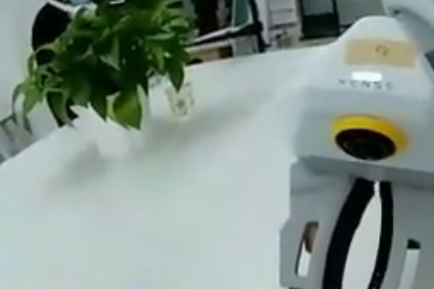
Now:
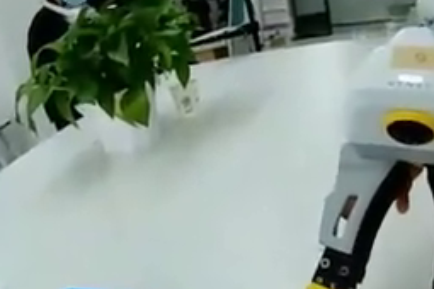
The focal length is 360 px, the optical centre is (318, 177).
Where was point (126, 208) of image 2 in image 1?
[113, 211]
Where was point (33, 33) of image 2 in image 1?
[36, 28]
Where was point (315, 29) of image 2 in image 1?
[323, 30]
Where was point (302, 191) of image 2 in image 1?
[282, 202]
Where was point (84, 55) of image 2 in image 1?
[78, 56]
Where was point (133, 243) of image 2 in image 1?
[116, 248]
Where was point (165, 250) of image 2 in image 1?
[145, 257]
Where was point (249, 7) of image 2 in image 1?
[253, 8]
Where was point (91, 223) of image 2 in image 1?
[78, 225]
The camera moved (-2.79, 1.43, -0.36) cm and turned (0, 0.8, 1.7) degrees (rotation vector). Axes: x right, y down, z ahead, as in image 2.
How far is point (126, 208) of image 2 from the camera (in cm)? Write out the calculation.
Match in image 1: (113, 211)
Lens distortion: too large to triangulate
Estimated depth ≈ 44.8 cm
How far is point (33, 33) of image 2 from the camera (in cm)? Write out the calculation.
Match in image 1: (36, 28)
Lens distortion: too large to triangulate
Estimated depth ≈ 101.6 cm
